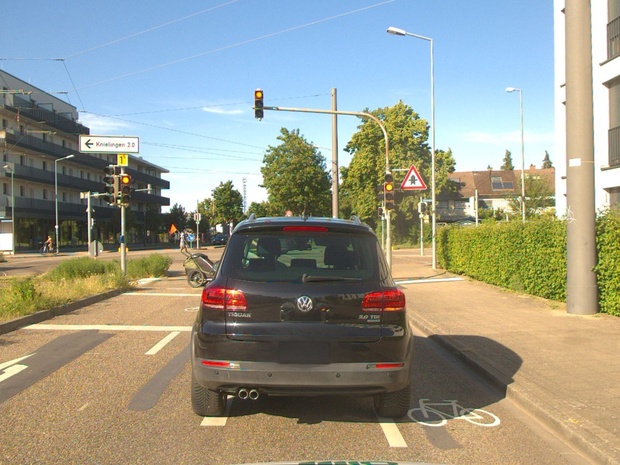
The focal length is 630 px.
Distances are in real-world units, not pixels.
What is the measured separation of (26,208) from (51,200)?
5921mm

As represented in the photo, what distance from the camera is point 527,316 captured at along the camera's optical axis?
1064 cm

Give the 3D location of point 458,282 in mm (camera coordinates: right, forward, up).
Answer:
(4314, 18149, -1377)

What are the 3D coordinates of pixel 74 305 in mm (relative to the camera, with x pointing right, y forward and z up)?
(-4666, 12468, -1373)

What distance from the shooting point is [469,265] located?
64.2 feet

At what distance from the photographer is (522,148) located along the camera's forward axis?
31.5 metres

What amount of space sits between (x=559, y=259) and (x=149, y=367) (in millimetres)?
8734

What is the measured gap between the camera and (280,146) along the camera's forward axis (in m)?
69.4

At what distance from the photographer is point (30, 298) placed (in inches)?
463

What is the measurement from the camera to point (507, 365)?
7.02 m

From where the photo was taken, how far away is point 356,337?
15.1ft

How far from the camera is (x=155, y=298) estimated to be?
14.9m

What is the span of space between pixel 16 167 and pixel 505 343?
61810mm

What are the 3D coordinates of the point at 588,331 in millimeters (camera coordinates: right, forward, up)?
(3967, 8886, -1346)

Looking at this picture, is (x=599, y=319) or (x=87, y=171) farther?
(x=87, y=171)

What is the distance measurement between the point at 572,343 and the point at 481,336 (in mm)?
1299

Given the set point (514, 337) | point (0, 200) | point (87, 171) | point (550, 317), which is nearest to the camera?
point (514, 337)

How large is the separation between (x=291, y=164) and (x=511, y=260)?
2098 inches

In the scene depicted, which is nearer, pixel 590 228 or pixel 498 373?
pixel 498 373

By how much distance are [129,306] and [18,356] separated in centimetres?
532

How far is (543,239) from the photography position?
13187 millimetres

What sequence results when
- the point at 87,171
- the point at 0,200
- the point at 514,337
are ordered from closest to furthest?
the point at 514,337, the point at 0,200, the point at 87,171

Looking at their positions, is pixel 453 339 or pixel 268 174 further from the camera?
pixel 268 174
